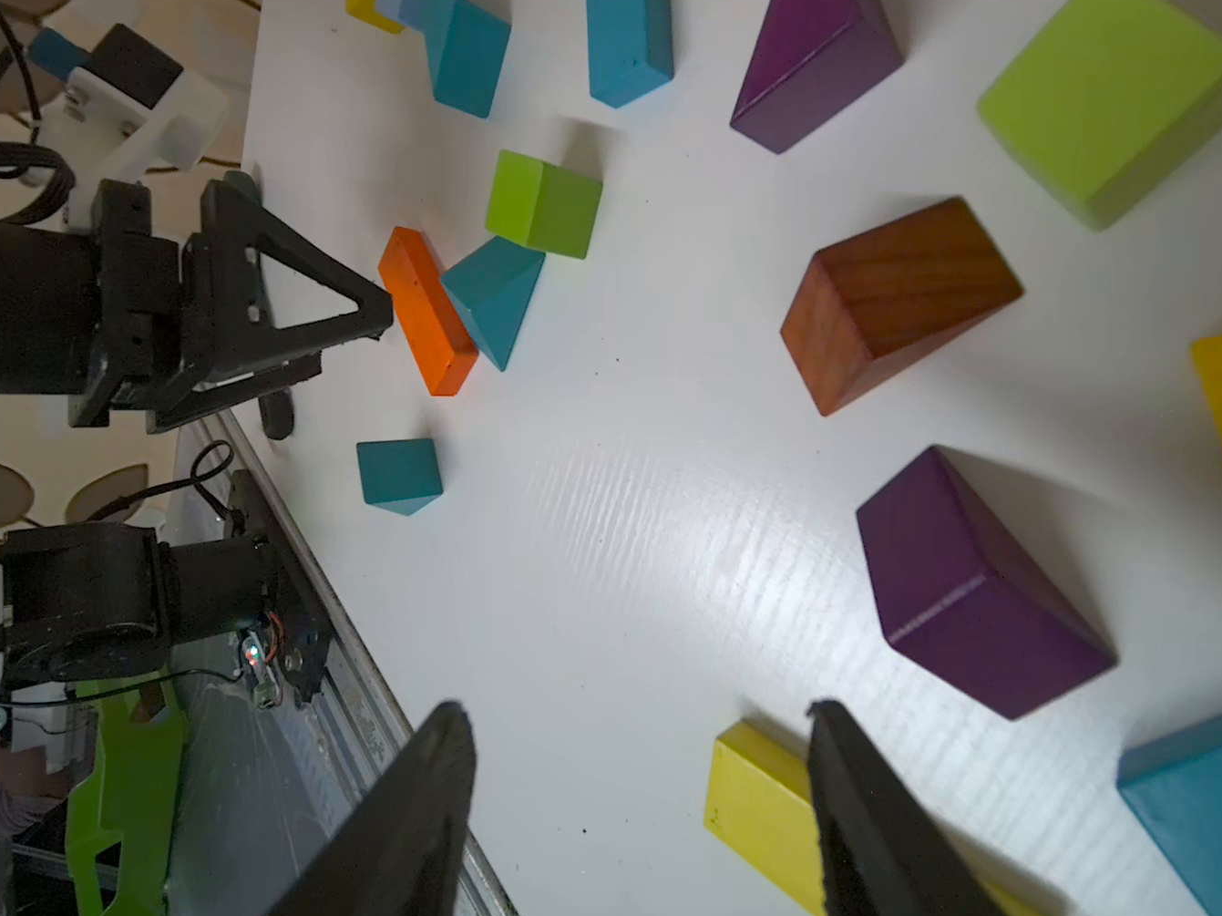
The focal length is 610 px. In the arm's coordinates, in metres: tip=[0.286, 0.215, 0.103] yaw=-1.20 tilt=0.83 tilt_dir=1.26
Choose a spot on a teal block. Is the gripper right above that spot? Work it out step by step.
Teal block: pixel (491, 283)
Spot straight below the gripper: (865, 596)
Error right in the picture ≈ -0.150 m
Error up in the picture ≈ 0.098 m
Picture right, in the arm's axes = (cos(yaw), sin(yaw)) = (cos(-1.20), sin(-1.20)) = (0.362, -0.932)
Picture up, in the arm's axes = (-sin(yaw), cos(yaw)) = (0.932, 0.362)
Move = error right · picture right + error up · picture up = -0.150 · (0.362, -0.932) + 0.098 · (0.932, 0.362) = (0.037, 0.175) m
New position = tip + move = (0.286, 0.215) + (0.037, 0.175) = (0.323, 0.390) m
Length of the move = √(0.037² + 0.175²) = 0.179 m
Lined up (within 0.02 m)? 0.179 ≥ 0.02, so no
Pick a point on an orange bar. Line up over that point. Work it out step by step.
Orange bar: pixel (443, 347)
Spot straight below the gripper: (865, 596)
Error right in the picture ≈ -0.197 m
Error up in the picture ≈ 0.076 m
Picture right, in the arm's axes = (cos(yaw), sin(yaw)) = (cos(-1.20), sin(-1.20)) = (0.362, -0.932)
Picture up, in the arm's axes = (-sin(yaw), cos(yaw)) = (0.932, 0.362)
Move = error right · picture right + error up · picture up = -0.197 · (0.362, -0.932) + 0.076 · (0.932, 0.362) = (0.000, 0.211) m
New position = tip + move = (0.286, 0.215) + (0.000, 0.211) = (0.286, 0.426) m
Length of the move = √(0.000² + 0.211²) = 0.211 m
Lined up to begin with (within 0.02 m)? 0.211 ≥ 0.02, so no
